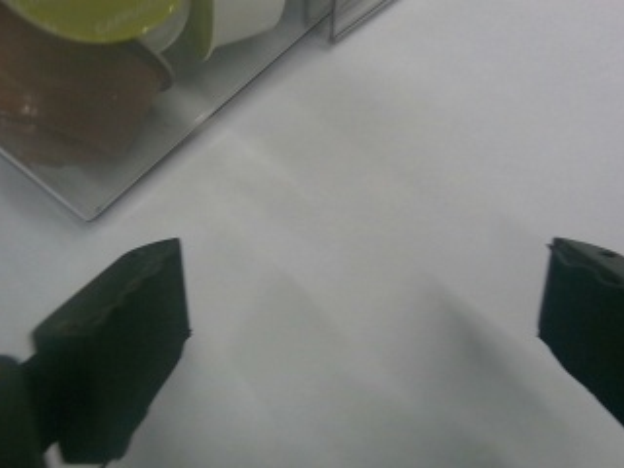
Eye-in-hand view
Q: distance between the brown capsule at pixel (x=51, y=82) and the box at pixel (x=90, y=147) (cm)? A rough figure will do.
2 cm
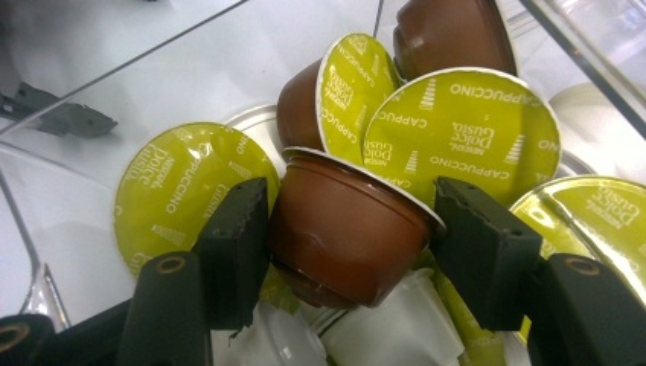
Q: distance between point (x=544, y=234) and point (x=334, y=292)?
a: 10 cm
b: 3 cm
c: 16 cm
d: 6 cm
d: 6 cm
